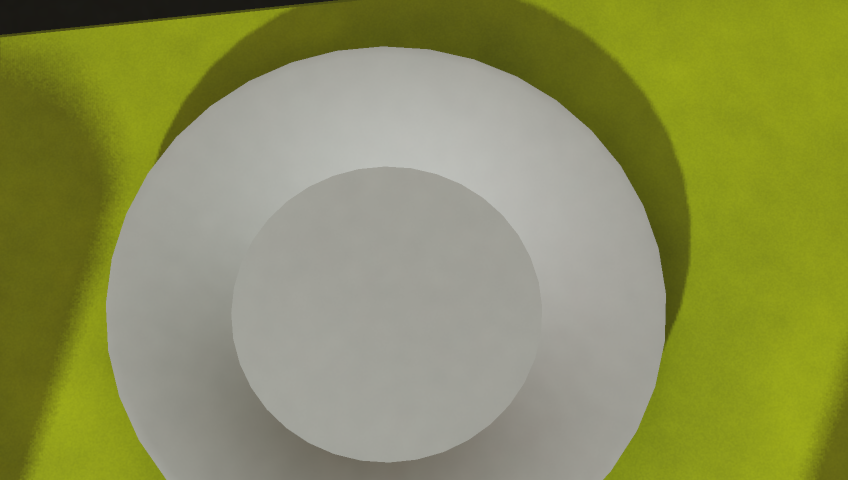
Roughly how far is the plate at (386, 282) from the spot at (829, 243) in the actual scene? 14.3 cm.
what depth is the plate at (386, 282) at 58.7 cm.
From where this photo was taken, how far away is the spot at (150, 280)? 57.8 cm.
What's the length of the vector from the spot at (375, 38) to the spot at (607, 201)? 9.9 cm.
The spot at (606, 155) — depth? 59.1 cm.
depth of the spot at (331, 99) 60.0 cm.
